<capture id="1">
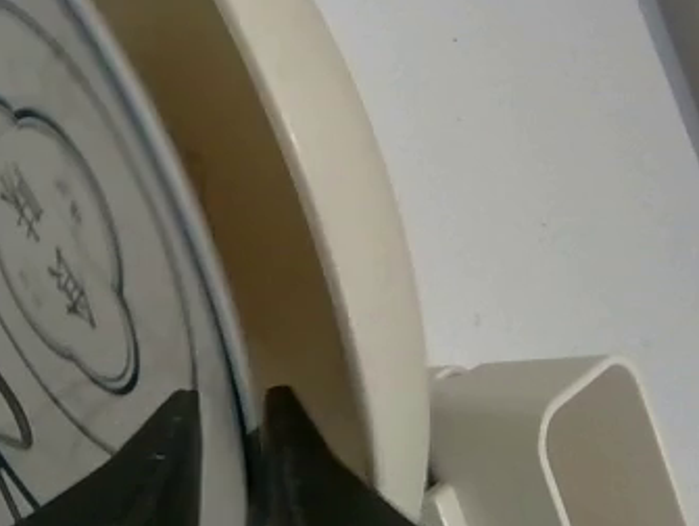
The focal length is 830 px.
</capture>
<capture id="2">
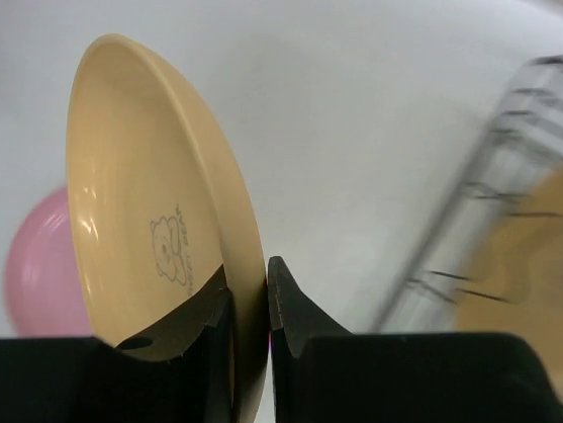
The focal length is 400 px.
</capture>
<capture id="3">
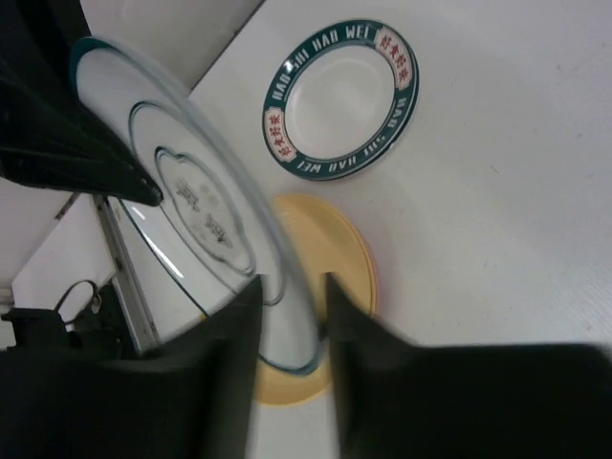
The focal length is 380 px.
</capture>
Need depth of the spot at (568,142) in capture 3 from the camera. ~11.7 inches
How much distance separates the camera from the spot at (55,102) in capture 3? ~7.0 inches
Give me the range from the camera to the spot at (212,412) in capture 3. ~2.6 inches
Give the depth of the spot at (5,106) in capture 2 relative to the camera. ~18.4 inches
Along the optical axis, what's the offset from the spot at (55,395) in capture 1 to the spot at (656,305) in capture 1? ~7.0 inches
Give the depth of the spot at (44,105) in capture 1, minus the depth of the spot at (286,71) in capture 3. -11.7 inches
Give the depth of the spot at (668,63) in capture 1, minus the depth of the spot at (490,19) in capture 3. 2.3 inches
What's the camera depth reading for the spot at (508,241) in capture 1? ~14.0 inches
